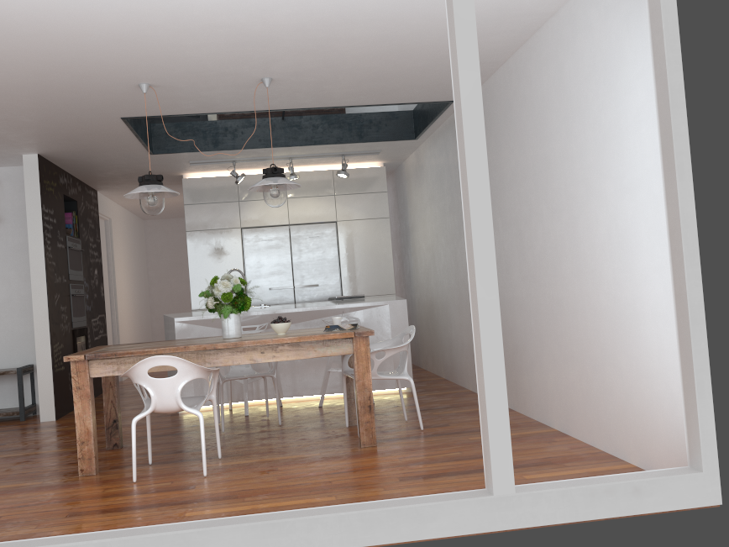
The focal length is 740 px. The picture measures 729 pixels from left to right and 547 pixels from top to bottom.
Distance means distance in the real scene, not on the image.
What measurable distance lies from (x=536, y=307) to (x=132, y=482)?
9.09 ft

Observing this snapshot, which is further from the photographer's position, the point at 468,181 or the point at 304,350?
the point at 304,350

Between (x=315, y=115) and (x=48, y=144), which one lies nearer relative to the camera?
(x=48, y=144)

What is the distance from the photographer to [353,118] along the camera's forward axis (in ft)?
25.1

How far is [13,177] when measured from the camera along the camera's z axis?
743 centimetres

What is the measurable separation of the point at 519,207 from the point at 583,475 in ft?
6.83

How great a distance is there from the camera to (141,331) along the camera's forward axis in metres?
11.9

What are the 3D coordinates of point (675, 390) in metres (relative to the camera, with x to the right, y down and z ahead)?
(1.39, 0.52, 3.37)

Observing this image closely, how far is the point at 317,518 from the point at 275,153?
18.1ft

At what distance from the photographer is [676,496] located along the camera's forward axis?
307cm

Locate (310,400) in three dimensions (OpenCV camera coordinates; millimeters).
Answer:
(-507, 1186, 6959)

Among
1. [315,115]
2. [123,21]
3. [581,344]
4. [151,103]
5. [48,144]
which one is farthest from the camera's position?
[315,115]

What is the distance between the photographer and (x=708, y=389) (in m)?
3.11

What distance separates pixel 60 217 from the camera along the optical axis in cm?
754

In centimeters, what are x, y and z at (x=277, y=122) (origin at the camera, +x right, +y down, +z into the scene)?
(-88, -153, 754)

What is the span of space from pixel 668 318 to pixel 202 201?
6.24 m

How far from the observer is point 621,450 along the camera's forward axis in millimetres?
3939

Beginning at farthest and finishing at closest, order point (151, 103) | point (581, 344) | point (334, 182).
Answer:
1. point (334, 182)
2. point (151, 103)
3. point (581, 344)

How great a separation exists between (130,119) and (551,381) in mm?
3951

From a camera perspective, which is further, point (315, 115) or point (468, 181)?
point (315, 115)

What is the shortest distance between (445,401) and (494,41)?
299cm

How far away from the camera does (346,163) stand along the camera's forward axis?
8.17 m

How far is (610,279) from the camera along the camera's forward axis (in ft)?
12.9
